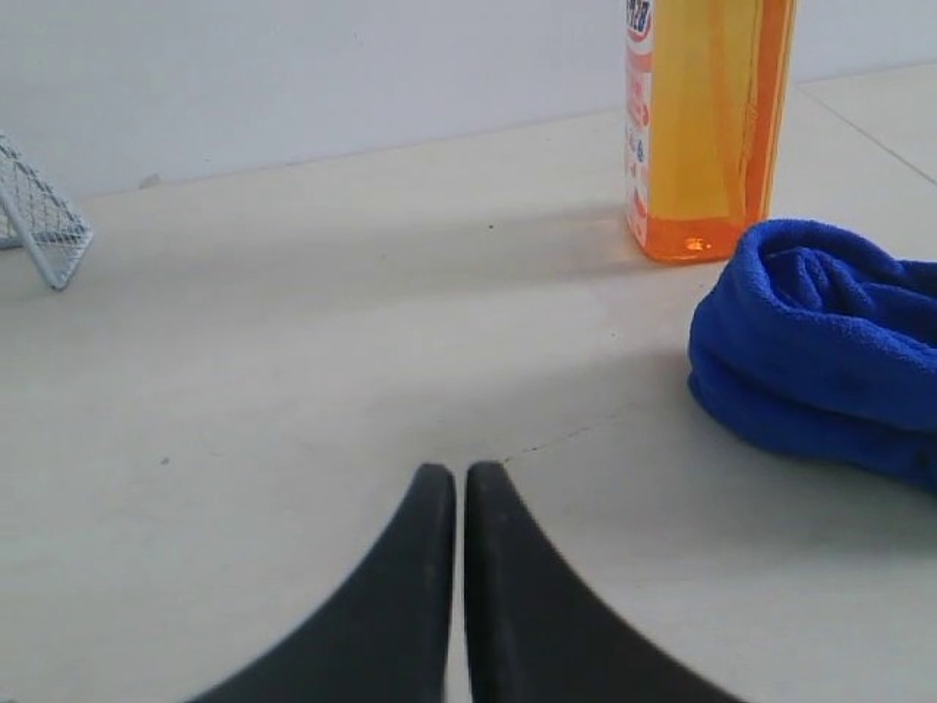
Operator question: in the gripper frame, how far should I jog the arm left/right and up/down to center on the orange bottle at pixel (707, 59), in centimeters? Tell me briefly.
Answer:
Move 13.1 centimeters right and 6.8 centimeters up.
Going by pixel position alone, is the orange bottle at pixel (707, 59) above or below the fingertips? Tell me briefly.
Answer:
In the picture, the orange bottle at pixel (707, 59) is above the fingertips.
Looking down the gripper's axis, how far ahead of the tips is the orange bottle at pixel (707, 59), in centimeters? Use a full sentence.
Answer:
Moving straight along its axis, the tool tip reaches the level of the orange bottle at pixel (707, 59) after 30.5 centimeters.
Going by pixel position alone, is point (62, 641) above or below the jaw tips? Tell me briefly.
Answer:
Point (62, 641) appears below the jaw tips in the picture.
